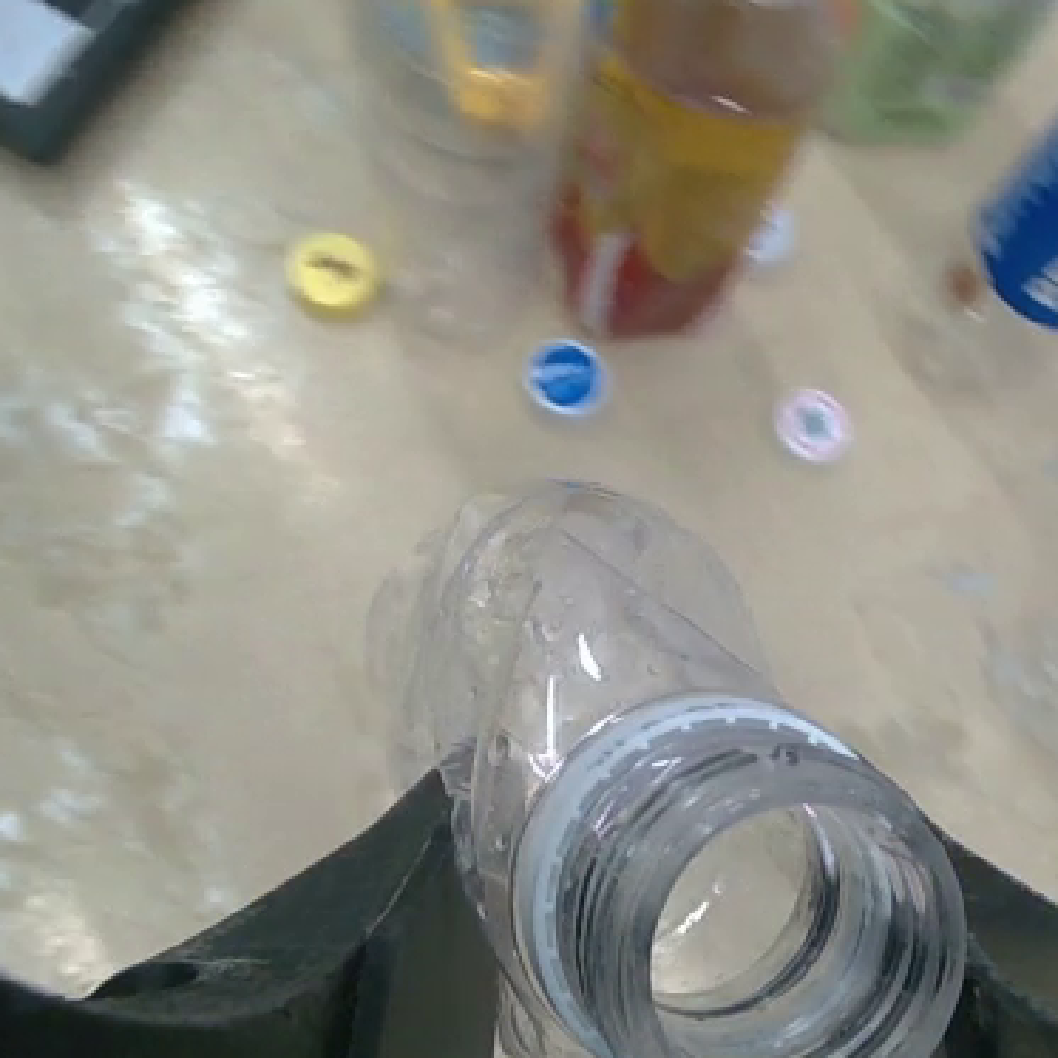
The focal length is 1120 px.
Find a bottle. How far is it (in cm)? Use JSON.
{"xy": [719, 58], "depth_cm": 28.9}
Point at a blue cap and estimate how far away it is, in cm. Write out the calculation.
Pixel: (565, 378)
Edge pixels: (523, 378), (605, 378)
Size in pixels = 605 − 523 = 82 px
Real size ≈ 3.0 cm
Distance = focal length × real size ÷ size in pixels = 1120 × 3.0 ÷ 82 = 41.0 cm
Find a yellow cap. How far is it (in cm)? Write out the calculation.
Pixel: (333, 270)
Edge pixels: (287, 275), (378, 275)
Size in pixels = 378 − 287 = 91 px
Real size ≈ 3.1 cm
Distance = focal length × real size ÷ size in pixels = 1120 × 3.1 ÷ 91 = 38.2 cm
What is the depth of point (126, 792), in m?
0.36
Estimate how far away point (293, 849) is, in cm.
36.9
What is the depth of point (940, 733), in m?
0.43
